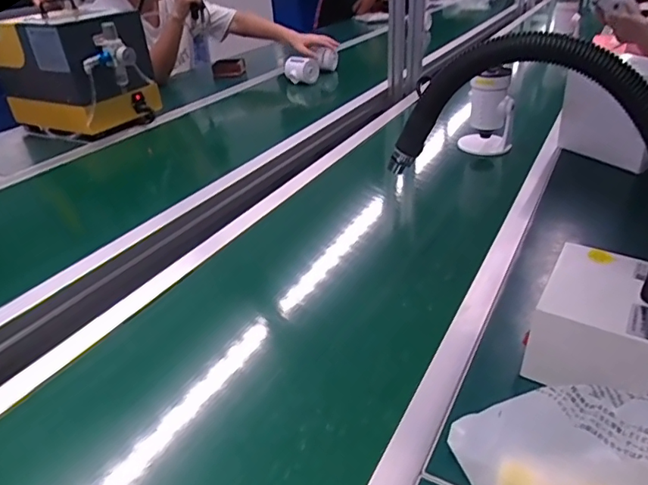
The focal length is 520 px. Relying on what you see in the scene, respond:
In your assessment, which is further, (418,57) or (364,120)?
(364,120)

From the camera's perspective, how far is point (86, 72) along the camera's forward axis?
125.0 cm

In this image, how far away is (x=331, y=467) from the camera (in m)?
0.514

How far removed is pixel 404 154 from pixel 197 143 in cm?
162.0

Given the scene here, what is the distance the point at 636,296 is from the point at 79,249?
1442mm

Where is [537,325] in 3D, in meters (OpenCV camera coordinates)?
(0.235, 0.091, 0.558)

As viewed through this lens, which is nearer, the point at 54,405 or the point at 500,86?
the point at 500,86

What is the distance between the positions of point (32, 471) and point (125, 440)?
219 mm

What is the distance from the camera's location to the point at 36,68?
1.309 metres

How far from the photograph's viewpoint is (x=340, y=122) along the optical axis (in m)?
1.785

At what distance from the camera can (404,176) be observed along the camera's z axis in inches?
72.90

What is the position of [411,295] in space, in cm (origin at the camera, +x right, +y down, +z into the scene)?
(12.7, 7.7, 74.3)

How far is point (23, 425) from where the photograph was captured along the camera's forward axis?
1.298 meters

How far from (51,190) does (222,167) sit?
2.656ft

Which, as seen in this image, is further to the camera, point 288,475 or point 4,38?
point 4,38

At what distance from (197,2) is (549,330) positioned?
5.185ft

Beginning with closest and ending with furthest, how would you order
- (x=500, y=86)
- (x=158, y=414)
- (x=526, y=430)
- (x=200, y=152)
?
(x=526, y=430), (x=500, y=86), (x=158, y=414), (x=200, y=152)

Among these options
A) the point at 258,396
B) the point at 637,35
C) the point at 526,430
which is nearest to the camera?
the point at 526,430

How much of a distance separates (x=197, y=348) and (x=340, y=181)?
71.7 centimetres

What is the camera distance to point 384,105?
1.768 metres

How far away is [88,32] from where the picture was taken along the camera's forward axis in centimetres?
128.6

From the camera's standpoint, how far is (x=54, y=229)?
149.5cm

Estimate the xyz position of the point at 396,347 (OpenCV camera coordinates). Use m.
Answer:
(0.094, 0.137, 0.670)
